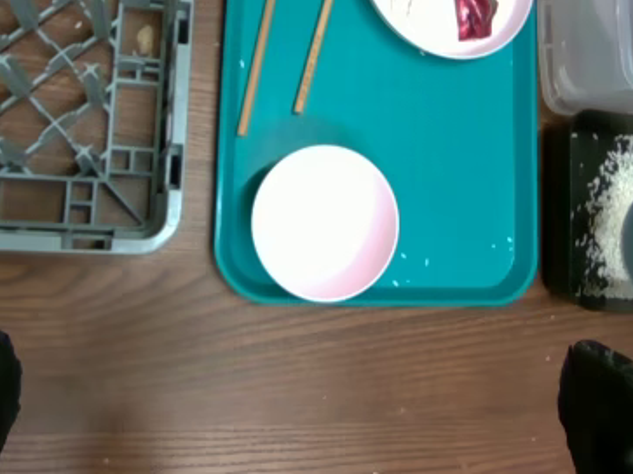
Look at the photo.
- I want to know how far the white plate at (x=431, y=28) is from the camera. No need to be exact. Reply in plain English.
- Roughly 53 cm from the viewpoint.
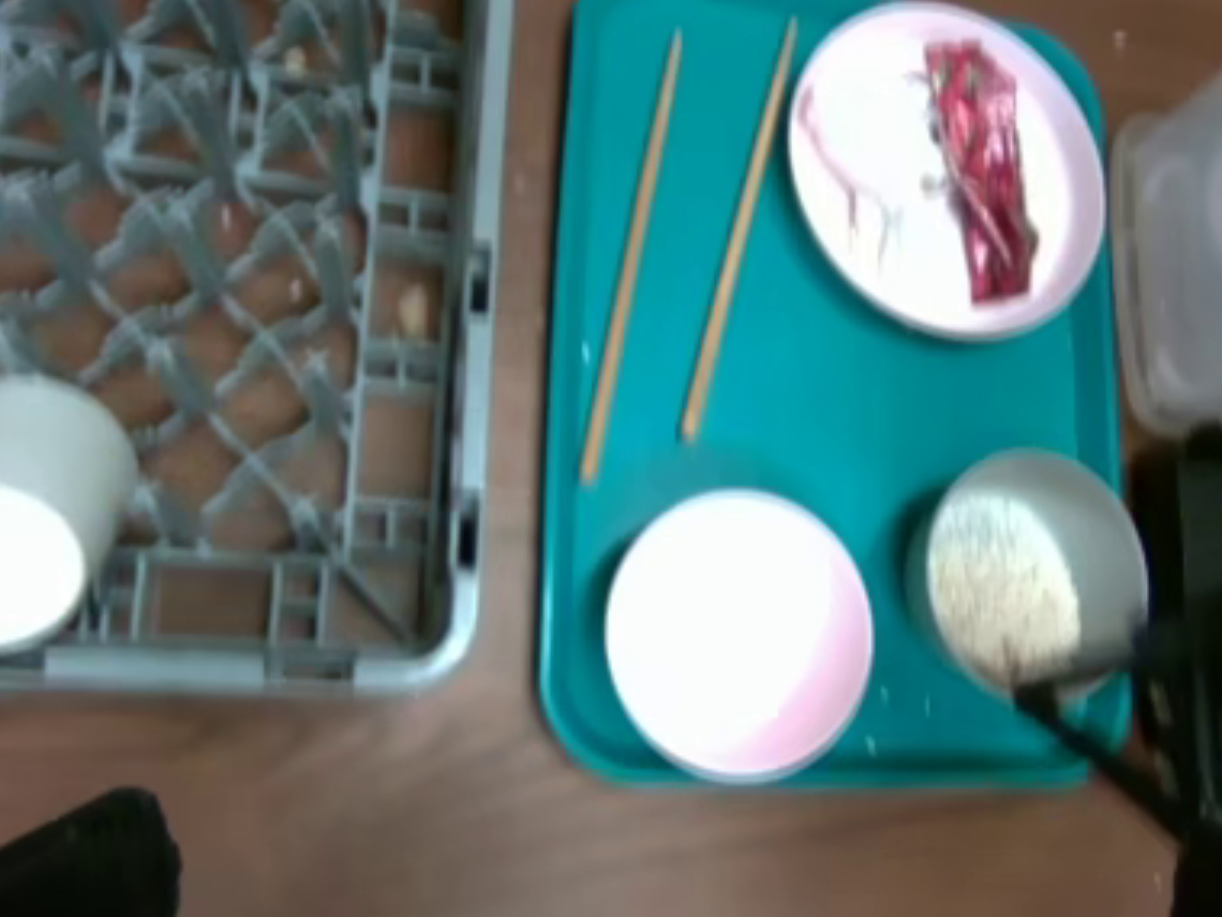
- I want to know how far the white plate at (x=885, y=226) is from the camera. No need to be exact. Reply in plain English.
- Roughly 55 cm from the viewpoint.
